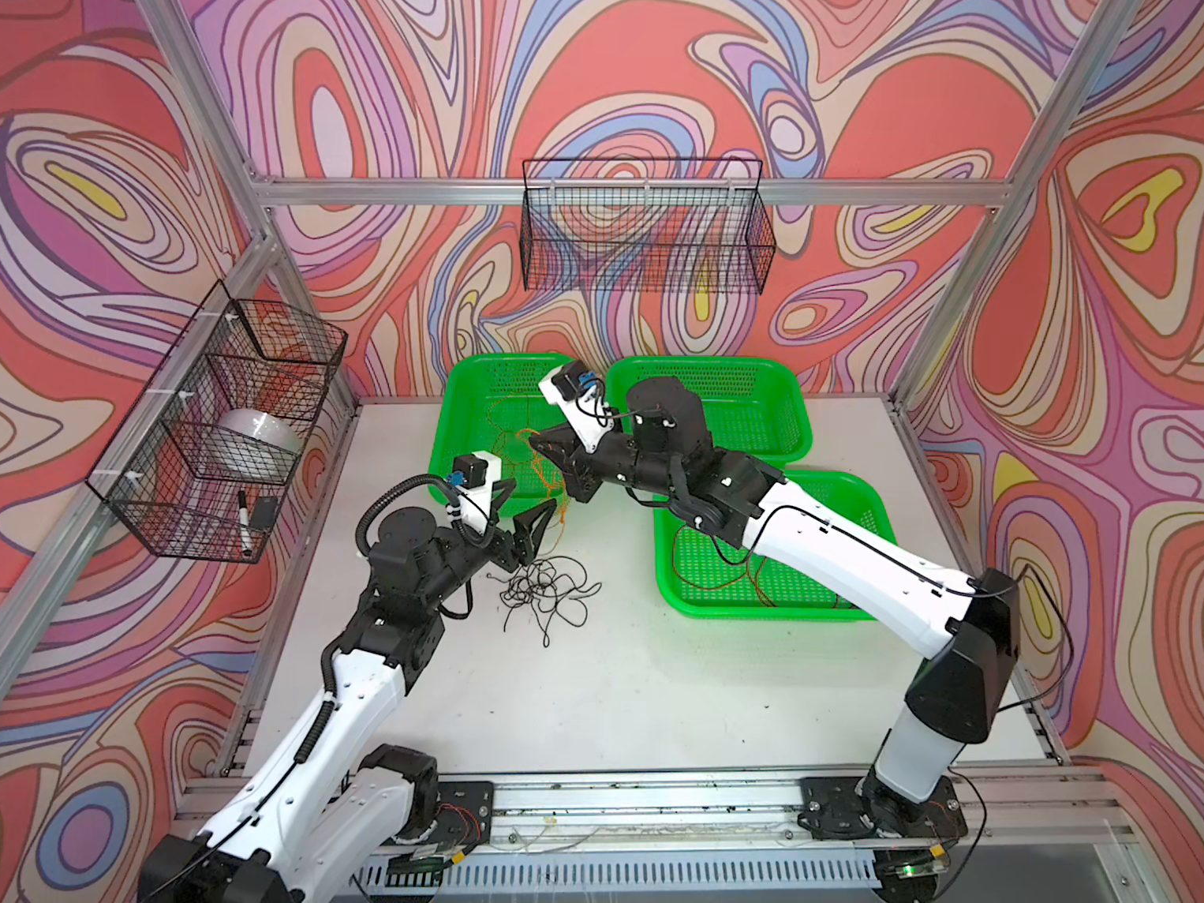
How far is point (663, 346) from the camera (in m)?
1.19
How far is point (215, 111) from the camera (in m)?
0.81
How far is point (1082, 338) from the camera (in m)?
0.81
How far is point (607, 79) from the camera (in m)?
0.84
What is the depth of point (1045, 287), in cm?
87.4
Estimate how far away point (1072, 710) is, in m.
0.84
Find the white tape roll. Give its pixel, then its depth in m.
(267, 441), 0.715 m
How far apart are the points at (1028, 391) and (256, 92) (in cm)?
124.6
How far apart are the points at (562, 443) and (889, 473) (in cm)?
77.9
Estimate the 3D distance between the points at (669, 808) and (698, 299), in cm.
85.2
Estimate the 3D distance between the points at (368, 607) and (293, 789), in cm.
19.1
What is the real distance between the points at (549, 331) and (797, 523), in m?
0.77
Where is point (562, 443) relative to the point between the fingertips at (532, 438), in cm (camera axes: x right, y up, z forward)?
4.1, -0.7, -6.1
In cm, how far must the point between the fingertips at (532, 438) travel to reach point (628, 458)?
14.9
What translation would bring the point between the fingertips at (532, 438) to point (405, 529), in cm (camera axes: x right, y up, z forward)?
-11.2, -9.4, -11.9
